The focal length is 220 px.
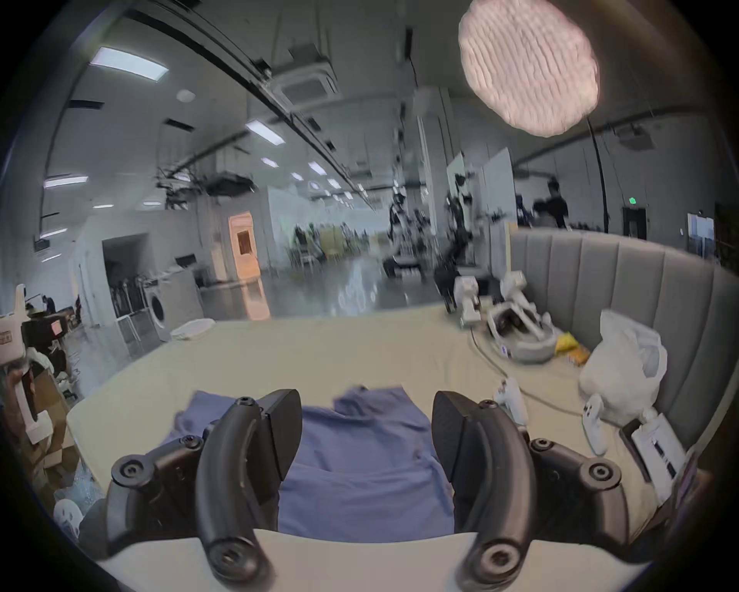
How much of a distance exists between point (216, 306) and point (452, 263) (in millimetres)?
4495

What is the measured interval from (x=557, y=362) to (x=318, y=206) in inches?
292.19

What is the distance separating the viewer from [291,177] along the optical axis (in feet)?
21.01

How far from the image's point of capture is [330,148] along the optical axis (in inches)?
252.22

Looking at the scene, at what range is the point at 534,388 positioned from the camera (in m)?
0.42

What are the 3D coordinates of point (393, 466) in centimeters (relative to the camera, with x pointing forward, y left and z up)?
(31.4, -4.3, -30.5)

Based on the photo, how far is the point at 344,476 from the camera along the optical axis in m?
0.30

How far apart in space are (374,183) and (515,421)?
7.61 meters

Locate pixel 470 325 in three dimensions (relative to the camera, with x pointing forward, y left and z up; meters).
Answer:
(0.800, -0.397, -0.116)

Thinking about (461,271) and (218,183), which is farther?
(218,183)

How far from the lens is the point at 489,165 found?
8.214 feet

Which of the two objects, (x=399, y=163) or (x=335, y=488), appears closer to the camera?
(x=335, y=488)

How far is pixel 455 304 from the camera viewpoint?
0.94 metres

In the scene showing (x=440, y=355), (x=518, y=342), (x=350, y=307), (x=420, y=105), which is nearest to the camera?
(x=518, y=342)

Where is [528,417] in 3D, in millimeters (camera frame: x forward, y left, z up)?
(346, -345, -263)

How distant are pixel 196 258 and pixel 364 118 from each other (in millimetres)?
7289

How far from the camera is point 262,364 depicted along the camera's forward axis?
0.70 meters

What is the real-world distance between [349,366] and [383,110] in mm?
7437

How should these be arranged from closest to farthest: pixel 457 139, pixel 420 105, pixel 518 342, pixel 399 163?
pixel 518 342 → pixel 420 105 → pixel 457 139 → pixel 399 163

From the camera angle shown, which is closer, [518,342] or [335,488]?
[335,488]

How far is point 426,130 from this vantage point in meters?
4.84

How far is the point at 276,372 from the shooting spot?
64.6cm

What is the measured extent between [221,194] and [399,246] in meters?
6.24
